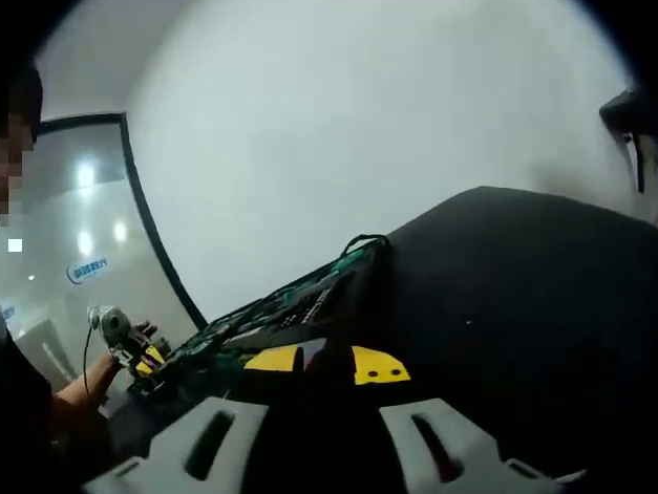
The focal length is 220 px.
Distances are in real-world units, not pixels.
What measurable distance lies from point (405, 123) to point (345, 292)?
0.459 m

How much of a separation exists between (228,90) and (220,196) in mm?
393

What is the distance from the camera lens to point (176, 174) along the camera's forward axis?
759 millimetres

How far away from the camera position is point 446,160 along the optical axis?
45.4cm

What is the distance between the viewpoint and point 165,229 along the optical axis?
34.75 inches

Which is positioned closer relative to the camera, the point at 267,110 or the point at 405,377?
the point at 405,377

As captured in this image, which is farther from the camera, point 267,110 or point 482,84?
point 267,110

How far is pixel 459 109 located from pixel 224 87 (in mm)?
756

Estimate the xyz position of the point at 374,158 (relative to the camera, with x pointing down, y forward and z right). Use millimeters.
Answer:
(-219, 514, 112)

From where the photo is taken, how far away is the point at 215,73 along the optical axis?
22.36 inches

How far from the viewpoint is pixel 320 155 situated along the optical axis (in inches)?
21.85

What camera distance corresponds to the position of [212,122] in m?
0.631

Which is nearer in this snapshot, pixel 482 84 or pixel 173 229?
pixel 482 84

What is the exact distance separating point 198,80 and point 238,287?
2.916ft

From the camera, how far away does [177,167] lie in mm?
747

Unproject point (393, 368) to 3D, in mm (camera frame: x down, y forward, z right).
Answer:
(52, 82, 27)

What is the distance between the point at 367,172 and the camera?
530mm

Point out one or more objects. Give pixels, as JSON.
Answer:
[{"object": "toolbox", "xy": [294, 298]}]
